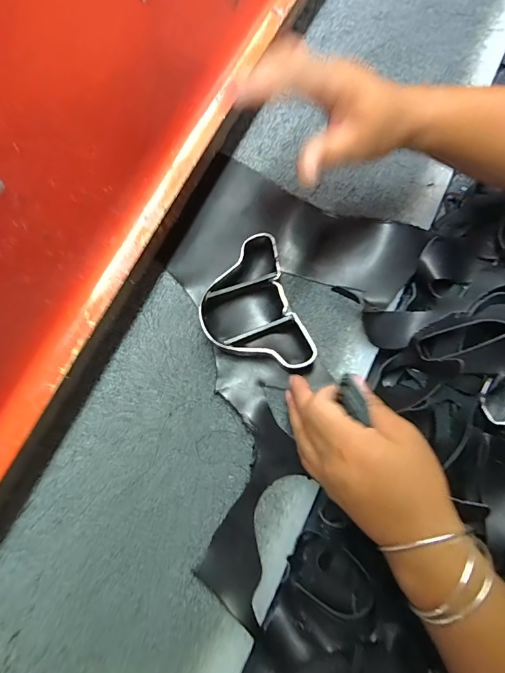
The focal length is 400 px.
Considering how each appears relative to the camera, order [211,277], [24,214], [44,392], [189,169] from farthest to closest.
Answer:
1. [211,277]
2. [189,169]
3. [44,392]
4. [24,214]

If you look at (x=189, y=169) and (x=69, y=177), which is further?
(x=189, y=169)

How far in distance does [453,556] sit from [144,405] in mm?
272

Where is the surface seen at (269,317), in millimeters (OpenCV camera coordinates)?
(17, -19, 379)

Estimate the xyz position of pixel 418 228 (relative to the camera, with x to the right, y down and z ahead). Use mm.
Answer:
(170, -111, 395)

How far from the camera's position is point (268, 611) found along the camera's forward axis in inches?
13.50

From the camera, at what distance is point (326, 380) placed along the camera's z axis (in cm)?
37.5

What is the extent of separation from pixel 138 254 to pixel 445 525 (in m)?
0.308

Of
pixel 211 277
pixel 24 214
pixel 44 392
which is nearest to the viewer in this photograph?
pixel 24 214

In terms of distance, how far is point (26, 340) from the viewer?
0.310 m

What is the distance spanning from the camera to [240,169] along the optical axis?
1.411 ft

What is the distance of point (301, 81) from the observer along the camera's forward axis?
0.268 metres

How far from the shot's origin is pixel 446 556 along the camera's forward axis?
26.1cm

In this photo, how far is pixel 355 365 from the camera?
0.377 meters

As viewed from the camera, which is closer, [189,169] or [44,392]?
[44,392]

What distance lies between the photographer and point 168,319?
1.311ft

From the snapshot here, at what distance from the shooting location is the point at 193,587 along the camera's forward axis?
34.6 centimetres

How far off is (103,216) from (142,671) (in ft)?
1.196

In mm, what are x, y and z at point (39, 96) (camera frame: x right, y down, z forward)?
(-123, -139, 221)

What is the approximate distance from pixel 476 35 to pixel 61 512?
68.5cm

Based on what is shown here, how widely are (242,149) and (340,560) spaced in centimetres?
41.7

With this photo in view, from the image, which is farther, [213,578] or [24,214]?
[213,578]

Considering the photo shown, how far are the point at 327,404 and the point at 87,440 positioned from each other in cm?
23.1
